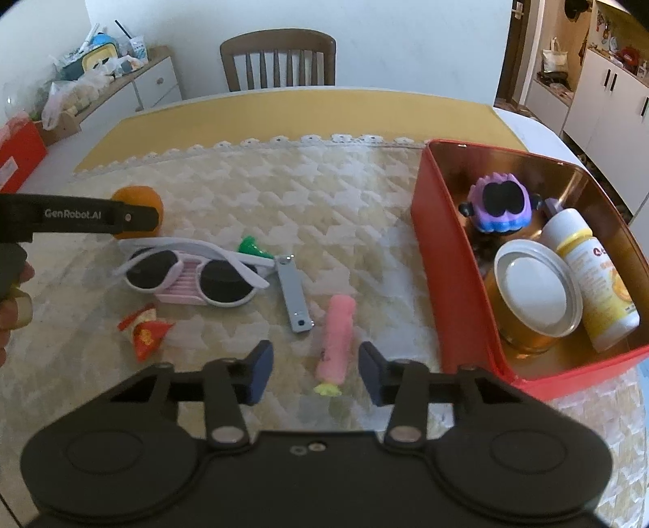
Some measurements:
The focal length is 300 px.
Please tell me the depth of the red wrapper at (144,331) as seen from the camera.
16.4cm
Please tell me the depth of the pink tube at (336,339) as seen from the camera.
16.6cm
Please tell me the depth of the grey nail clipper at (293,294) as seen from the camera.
19.1cm
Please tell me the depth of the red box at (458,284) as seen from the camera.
14.7cm
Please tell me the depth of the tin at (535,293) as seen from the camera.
15.9cm
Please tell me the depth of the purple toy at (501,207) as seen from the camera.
17.6cm
